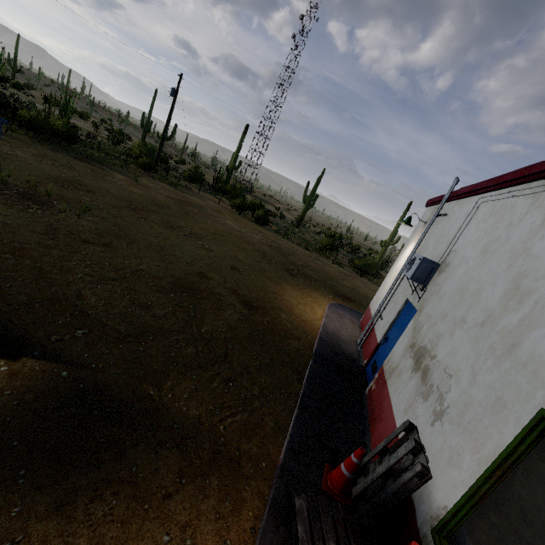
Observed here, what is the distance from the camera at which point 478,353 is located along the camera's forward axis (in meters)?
3.23

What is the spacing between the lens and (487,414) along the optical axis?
267 cm

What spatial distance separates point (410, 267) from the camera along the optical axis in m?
6.29

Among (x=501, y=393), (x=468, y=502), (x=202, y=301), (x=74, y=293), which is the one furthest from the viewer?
(x=202, y=301)

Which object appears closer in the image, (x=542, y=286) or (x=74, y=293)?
(x=542, y=286)

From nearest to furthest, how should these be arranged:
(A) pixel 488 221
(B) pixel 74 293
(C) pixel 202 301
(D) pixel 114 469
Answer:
(D) pixel 114 469
(A) pixel 488 221
(B) pixel 74 293
(C) pixel 202 301

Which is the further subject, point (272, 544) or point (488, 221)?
point (488, 221)

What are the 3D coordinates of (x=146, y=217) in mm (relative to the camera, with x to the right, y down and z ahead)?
(-5340, -2320, 11508)

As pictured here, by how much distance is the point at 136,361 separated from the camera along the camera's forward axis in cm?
425

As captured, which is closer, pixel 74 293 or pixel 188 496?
pixel 188 496

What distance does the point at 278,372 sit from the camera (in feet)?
18.1

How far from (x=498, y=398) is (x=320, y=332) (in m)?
5.64

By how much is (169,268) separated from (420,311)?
6.49 metres

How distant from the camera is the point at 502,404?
2.56 metres

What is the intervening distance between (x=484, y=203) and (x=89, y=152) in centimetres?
2343

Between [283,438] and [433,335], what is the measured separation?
290 centimetres

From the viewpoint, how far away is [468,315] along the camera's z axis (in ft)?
12.5

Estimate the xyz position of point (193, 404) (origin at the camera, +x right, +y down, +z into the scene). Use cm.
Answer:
(-113, 190, 391)

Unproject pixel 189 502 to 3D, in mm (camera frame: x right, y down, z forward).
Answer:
(-850, 2358, 2789)

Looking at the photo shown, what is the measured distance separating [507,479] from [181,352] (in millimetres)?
4426

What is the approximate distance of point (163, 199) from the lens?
54.3ft

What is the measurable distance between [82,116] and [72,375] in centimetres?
7490

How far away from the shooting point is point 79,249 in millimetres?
6711
